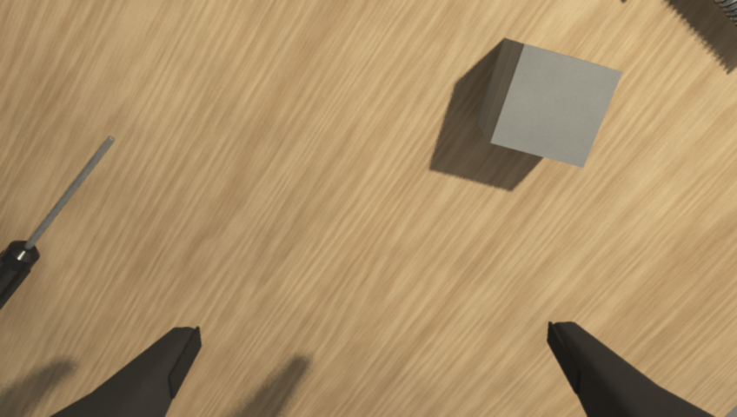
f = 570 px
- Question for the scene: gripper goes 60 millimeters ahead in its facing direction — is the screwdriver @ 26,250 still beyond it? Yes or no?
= yes
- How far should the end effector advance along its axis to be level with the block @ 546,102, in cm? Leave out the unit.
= 8.8
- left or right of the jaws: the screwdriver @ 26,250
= left
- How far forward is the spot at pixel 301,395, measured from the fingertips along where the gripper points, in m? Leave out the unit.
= 0.132
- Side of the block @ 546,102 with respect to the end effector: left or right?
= right
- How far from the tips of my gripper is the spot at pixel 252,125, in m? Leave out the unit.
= 0.142
